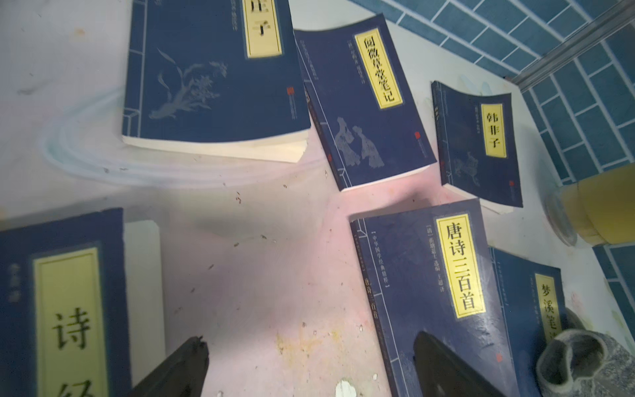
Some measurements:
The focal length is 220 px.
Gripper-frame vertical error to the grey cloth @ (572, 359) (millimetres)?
down: 154 millimetres
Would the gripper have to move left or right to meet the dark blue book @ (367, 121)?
right
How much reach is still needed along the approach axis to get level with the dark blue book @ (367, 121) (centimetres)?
19.9 centimetres
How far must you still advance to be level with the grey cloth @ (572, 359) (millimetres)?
86 millimetres
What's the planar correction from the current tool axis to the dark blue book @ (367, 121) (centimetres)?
right: 6.3 centimetres, up: 6.0 centimetres
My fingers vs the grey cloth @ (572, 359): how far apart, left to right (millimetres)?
right: 287 millimetres
